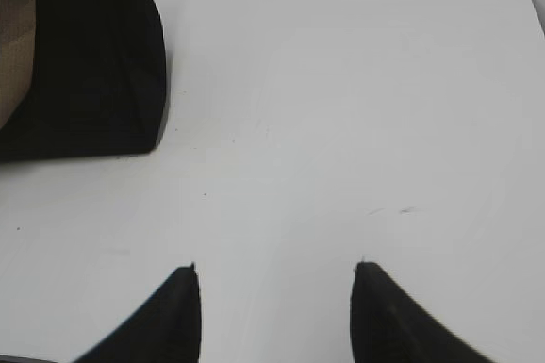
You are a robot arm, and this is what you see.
**Is the bag at pixel (74,87) positioned to the left or right of the gripper in this frame?**
left

**Estimate how much forward motion is left before the fingertips draw level with the bag at pixel (74,87). Use inches. Number only.**
10.8

